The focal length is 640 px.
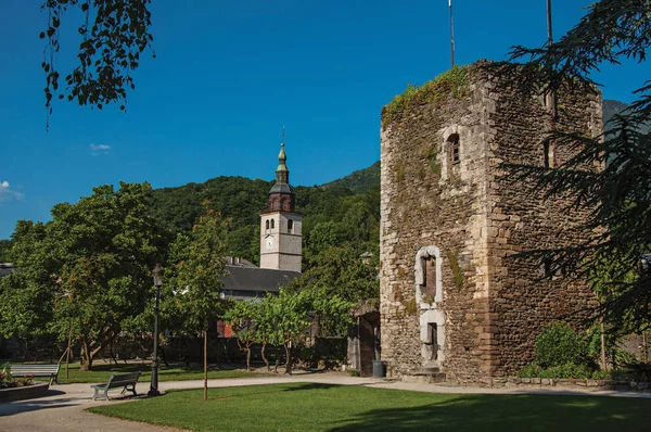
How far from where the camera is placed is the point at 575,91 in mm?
19812

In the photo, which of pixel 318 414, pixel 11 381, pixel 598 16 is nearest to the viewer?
pixel 598 16

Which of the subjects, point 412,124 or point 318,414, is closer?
point 318,414

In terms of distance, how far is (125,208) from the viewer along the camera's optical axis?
89.0 feet

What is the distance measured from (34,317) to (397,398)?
16.3 meters

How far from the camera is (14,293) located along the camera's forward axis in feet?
83.9

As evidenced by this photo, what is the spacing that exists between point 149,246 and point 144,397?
12161mm

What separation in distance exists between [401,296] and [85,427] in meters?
11.6

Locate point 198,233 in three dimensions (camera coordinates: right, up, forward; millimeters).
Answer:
(-5802, -815, 28984)

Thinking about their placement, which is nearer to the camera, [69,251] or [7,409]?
[7,409]

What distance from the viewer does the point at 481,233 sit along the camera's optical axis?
17484mm

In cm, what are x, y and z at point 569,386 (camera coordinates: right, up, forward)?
(605, -425, 1583)

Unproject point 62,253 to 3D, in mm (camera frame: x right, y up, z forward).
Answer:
(-10360, -1474, 25078)

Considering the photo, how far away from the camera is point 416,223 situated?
2002cm

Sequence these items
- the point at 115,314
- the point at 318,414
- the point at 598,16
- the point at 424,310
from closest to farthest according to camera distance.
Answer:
the point at 598,16 → the point at 318,414 → the point at 424,310 → the point at 115,314

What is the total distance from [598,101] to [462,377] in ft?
31.6

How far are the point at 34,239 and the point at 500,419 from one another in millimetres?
22411

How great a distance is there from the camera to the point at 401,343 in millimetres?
20172

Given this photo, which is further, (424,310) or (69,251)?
(69,251)

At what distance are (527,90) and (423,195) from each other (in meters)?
11.1

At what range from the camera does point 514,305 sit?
17.3m

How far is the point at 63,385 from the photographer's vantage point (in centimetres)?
1914

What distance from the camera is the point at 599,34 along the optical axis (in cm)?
782
